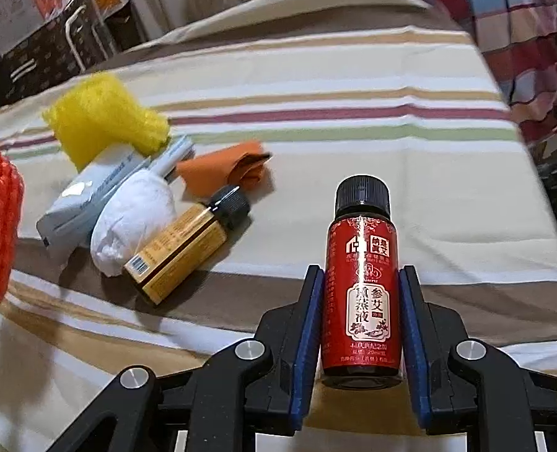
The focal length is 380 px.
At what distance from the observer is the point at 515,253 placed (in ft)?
0.46

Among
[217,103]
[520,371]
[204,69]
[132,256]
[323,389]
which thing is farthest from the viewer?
[204,69]

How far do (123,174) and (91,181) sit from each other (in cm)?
2.3

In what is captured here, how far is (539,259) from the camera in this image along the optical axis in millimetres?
135

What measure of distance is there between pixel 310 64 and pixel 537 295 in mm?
237

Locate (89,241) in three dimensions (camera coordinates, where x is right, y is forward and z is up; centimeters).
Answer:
(-12.0, 22.0, -1.2)

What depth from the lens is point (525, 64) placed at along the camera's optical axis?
47.7 cm

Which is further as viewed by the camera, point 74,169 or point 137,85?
point 137,85

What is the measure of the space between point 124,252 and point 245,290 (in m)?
0.06

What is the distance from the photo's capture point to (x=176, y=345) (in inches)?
6.41

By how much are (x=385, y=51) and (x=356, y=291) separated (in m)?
0.23

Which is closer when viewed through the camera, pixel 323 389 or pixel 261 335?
pixel 261 335

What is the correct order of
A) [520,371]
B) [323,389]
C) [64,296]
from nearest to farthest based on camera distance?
[520,371], [323,389], [64,296]

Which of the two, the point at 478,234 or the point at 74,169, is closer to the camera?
the point at 478,234

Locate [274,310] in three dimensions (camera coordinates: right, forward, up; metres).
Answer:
(-0.002, 0.101, -0.023)

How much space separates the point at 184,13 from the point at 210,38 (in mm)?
1693

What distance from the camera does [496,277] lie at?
0.451 ft

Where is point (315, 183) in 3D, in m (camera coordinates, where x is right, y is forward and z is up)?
(0.019, 0.200, 0.022)

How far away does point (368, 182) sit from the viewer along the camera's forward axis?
0.424ft

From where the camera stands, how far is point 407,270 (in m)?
0.11

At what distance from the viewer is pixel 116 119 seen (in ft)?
0.74

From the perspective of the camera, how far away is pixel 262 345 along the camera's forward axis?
0.277ft

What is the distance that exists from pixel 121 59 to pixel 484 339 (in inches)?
18.42
